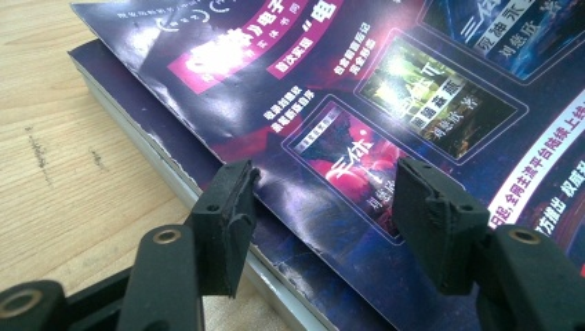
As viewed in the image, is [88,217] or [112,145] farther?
[112,145]

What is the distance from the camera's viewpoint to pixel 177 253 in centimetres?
6.1

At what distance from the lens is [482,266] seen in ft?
0.21

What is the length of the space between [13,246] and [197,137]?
0.09 meters

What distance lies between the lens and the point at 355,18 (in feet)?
0.54

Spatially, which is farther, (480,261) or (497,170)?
(497,170)

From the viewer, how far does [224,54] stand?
153 millimetres

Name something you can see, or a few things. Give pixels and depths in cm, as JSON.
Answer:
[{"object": "cover", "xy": [324, 145], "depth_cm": 13.1}]

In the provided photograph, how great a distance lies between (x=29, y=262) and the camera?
0.380 ft

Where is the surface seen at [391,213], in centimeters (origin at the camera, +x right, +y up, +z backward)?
(3.3, -1.6, -10.1)

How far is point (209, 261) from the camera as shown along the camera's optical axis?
0.07 meters

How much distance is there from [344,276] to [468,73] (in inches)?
4.72

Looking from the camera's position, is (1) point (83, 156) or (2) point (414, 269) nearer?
(2) point (414, 269)

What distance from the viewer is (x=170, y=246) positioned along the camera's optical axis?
62 millimetres

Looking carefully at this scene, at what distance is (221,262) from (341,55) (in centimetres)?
12.6

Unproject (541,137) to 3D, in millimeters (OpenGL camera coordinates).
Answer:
(111, 13, -133)

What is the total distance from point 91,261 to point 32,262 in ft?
0.07

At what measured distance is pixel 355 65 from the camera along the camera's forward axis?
0.15m
